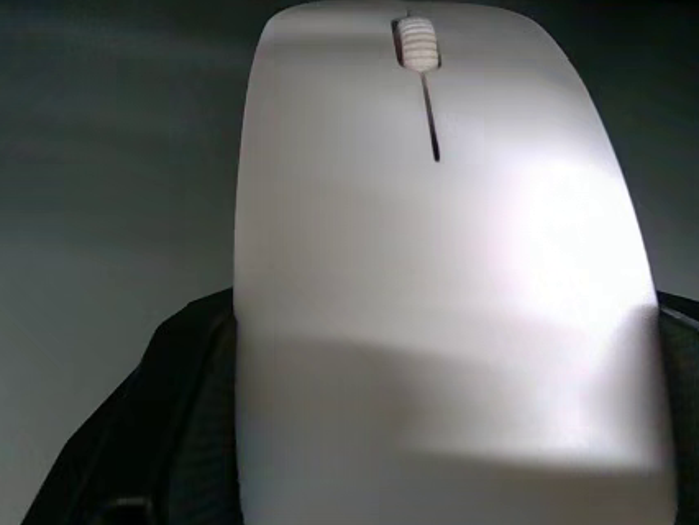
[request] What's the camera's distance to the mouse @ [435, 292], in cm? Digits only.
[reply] 8.1
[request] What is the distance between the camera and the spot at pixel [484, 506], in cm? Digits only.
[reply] 7.2
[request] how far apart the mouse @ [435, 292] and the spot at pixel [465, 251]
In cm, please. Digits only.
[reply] 0.8
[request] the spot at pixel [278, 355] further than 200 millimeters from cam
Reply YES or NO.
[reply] NO
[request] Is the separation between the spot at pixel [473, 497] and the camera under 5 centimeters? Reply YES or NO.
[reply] NO
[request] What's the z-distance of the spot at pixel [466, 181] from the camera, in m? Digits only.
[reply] 0.092
